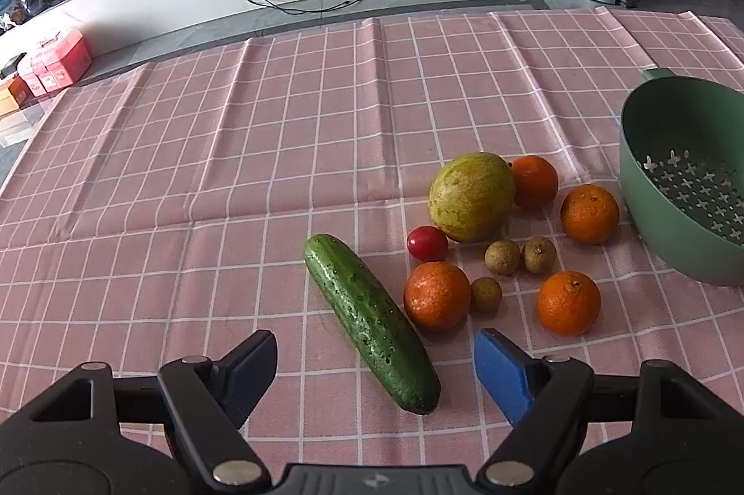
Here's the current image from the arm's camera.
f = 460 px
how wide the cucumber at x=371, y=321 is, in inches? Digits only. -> 1.4
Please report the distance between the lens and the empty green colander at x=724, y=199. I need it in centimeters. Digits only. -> 33.3
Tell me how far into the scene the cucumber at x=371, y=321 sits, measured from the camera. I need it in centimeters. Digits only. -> 27.7
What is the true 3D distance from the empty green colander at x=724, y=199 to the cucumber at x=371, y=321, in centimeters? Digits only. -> 33.5
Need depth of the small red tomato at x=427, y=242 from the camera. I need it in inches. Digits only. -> 12.9
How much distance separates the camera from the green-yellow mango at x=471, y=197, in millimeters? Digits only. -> 304
